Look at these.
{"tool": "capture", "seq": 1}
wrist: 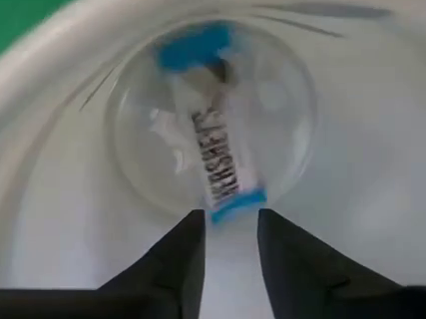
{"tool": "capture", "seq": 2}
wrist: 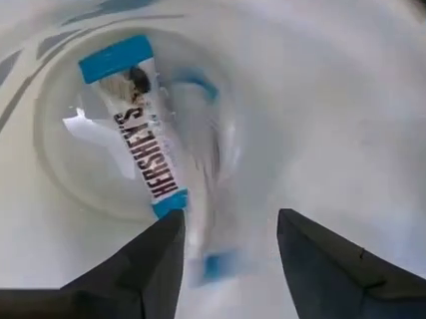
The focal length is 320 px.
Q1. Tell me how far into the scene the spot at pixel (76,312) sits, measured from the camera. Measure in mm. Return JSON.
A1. {"result_mm": 34}

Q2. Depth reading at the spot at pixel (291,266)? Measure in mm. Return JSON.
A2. {"result_mm": 92}

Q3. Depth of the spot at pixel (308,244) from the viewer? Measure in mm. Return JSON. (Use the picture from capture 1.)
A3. {"result_mm": 77}

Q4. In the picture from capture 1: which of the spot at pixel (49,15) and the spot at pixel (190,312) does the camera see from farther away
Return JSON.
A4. {"result": "spot at pixel (49,15)"}

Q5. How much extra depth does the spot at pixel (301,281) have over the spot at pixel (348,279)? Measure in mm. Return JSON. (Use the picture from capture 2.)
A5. {"result_mm": 22}

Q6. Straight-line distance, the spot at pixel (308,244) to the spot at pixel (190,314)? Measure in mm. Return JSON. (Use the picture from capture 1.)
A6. {"result_mm": 32}

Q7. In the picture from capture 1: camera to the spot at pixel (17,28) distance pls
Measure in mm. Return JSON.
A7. {"result_mm": 130}

